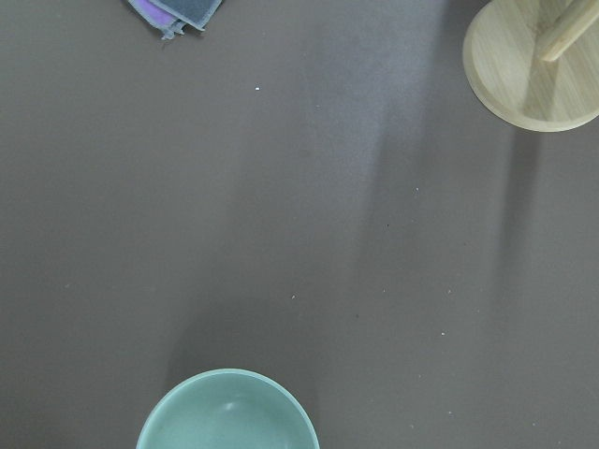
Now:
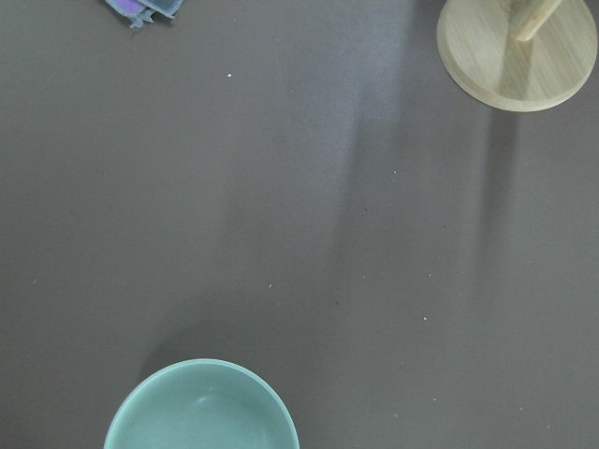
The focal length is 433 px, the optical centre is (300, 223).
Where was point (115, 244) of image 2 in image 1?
[145, 252]
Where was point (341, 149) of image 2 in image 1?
[365, 164]
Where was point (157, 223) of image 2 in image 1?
[185, 232]
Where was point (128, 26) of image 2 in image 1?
[160, 38]
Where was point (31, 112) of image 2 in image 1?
[65, 121]
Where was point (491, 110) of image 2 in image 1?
[515, 130]
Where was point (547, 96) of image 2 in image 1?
[571, 117]
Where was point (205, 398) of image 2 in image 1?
[229, 404]
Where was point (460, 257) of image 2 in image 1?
[479, 275]
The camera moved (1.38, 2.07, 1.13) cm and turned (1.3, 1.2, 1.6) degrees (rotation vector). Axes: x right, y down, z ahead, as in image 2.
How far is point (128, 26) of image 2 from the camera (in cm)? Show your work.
Same point in image 1: (160, 38)
Lens distortion: small
Corrected for the turn = (160, 38) rotated by (-1.3, -1.2, -1.6) degrees = (146, 52)
Shift in y = 52 - 26 = 26 px
Pixels from centre = 52 - 223 = -171 px
Depth = (focal length · move down - pixels from centre · move ahead) / shift = (433 · 2.07 - (-171) · 1.13) / 26 = (896.31 - (-193.23)) / 26 = 1089.54 / 26 = 41.9 cm
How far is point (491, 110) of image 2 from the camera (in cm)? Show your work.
Same point in image 1: (515, 130)
Lens distortion: small
Corrected for the turn = (515, 130) rotated by (-1.3, -1.2, -1.6) degrees = (500, 135)
Shift in y = 135 - 110 = 25 px
Pixels from centre = 135 - 223 = -88 px
Depth = (focal length · move down - pixels from centre · move ahead) / shift = (433 · 2.07 - (-88) · 1.13) / 25 = (896.31 - (-99.44)) / 25 = 995.75 / 25 = 39.8 cm
